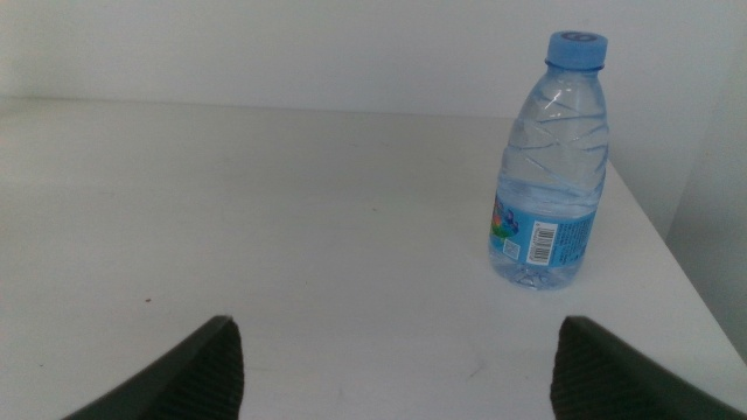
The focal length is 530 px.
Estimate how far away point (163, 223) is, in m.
0.42
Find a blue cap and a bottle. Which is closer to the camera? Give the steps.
Blue cap: pixel (577, 50), depth ≈ 29.0 cm
Bottle: pixel (551, 176), depth ≈ 32.2 cm
Depths: 29.0 < 32.2
Closer to the camera: blue cap
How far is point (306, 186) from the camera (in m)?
0.48
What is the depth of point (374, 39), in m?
0.59
